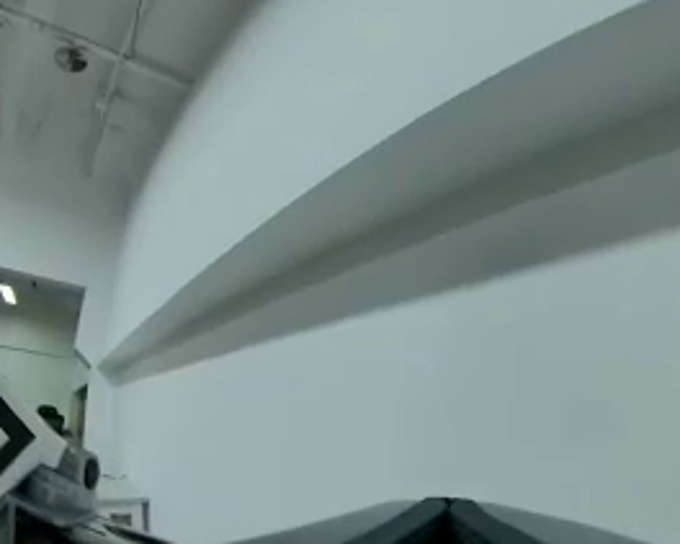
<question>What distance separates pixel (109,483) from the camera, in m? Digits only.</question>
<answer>2.013</answer>
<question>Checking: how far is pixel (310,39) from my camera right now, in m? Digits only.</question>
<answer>0.947</answer>
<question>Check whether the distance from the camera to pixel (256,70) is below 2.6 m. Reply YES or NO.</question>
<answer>YES</answer>
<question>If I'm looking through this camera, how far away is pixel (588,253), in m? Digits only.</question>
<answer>0.407</answer>
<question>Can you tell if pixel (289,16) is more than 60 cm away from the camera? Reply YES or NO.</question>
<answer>YES</answer>
